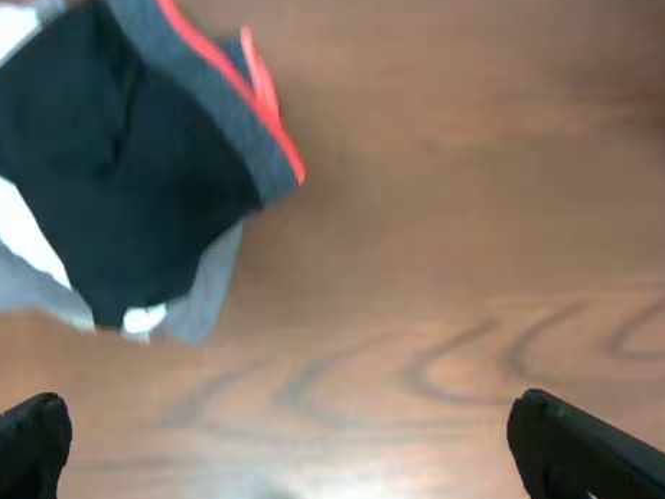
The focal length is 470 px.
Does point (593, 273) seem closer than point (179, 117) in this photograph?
No

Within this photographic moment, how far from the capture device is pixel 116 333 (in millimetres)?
408

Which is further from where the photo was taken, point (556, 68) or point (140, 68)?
point (556, 68)

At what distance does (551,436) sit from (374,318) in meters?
0.356

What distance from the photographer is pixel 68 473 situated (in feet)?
1.234

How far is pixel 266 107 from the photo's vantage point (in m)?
0.371

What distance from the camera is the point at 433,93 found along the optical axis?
0.507 metres

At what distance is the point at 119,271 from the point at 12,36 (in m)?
0.210

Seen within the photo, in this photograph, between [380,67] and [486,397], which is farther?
[380,67]

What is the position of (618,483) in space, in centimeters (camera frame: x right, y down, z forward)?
(4.0, 3.3, 7.0)

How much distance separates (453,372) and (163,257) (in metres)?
0.277

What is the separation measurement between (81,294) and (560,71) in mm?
526

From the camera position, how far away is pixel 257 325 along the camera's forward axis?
0.425 meters

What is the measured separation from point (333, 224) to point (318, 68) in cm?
17.5

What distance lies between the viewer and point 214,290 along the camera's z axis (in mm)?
399

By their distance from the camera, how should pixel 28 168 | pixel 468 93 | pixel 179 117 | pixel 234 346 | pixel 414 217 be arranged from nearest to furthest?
1. pixel 28 168
2. pixel 179 117
3. pixel 234 346
4. pixel 414 217
5. pixel 468 93

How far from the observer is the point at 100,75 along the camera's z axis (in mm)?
311

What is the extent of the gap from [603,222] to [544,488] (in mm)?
467

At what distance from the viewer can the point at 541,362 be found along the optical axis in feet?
1.460

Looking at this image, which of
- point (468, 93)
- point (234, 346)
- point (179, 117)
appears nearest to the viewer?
point (179, 117)

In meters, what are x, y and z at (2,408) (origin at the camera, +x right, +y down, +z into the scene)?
(-0.289, 0.140, 0.382)

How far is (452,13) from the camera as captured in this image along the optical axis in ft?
1.761

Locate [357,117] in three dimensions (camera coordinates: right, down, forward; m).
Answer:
(0.024, -0.137, 0.490)
